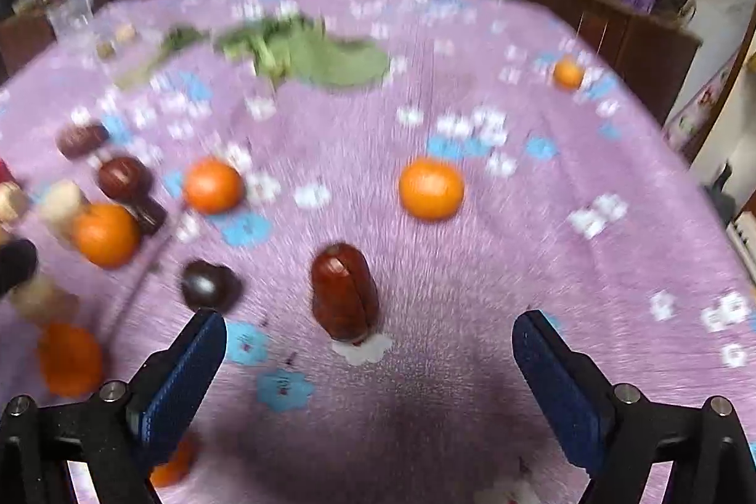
Which of the small orange @ column 431, row 185 or the brown date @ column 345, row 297 has the larger y coordinate if y increases downward in the image? -> The brown date.
In a y-up frame laid over the photo, is the y component of the offset vector from the brown date toward the small orange @ column 431, row 185 negative or positive? -> Positive.
